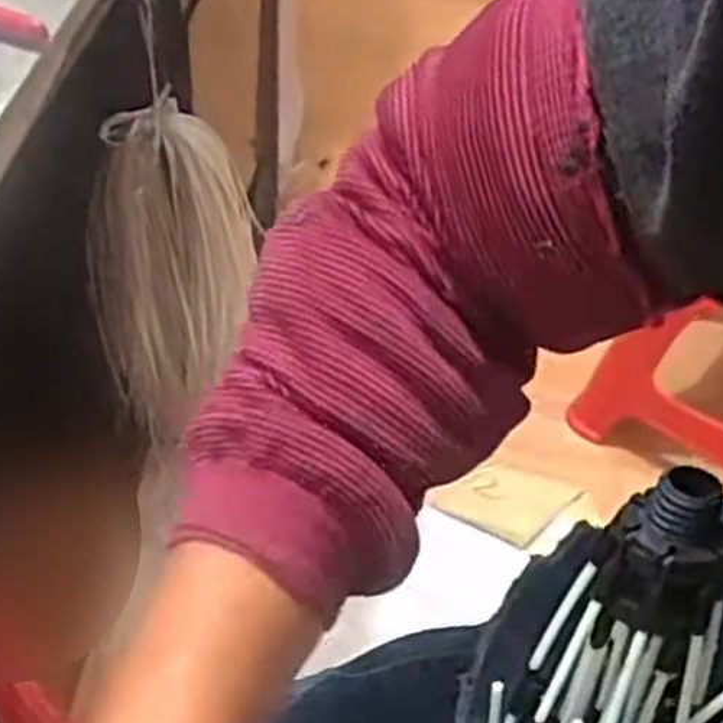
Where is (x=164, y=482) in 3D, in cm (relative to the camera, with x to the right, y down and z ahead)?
(-25.2, 15.4, 117.2)

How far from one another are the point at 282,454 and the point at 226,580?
0.04 m

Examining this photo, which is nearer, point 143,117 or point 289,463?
point 289,463

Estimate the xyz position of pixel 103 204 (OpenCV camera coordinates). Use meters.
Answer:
(-0.246, -0.147, 0.891)

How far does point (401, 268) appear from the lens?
284 millimetres

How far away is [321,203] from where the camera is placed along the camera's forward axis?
292 mm

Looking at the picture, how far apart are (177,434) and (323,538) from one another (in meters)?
0.94

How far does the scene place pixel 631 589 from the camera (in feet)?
0.70

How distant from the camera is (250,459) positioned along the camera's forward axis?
26.3 centimetres

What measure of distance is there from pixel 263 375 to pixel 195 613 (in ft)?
0.24

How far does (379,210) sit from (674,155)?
107 mm

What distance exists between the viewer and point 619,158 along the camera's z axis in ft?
0.74

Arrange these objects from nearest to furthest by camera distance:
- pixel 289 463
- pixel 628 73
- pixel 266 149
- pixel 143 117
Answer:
pixel 628 73
pixel 289 463
pixel 143 117
pixel 266 149

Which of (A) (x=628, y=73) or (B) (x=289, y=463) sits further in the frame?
(B) (x=289, y=463)

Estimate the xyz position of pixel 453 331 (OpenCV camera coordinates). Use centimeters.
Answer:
(2.7, -0.8, 28.6)

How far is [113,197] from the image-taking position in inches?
35.11

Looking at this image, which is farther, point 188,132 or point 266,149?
point 266,149

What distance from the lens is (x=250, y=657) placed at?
246mm

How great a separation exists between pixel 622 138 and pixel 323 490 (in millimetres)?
117

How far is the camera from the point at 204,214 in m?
0.94

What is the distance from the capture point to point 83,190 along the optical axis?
2.861 feet

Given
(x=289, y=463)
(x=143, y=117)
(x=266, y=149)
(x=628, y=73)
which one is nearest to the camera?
(x=628, y=73)

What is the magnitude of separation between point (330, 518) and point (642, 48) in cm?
13.9
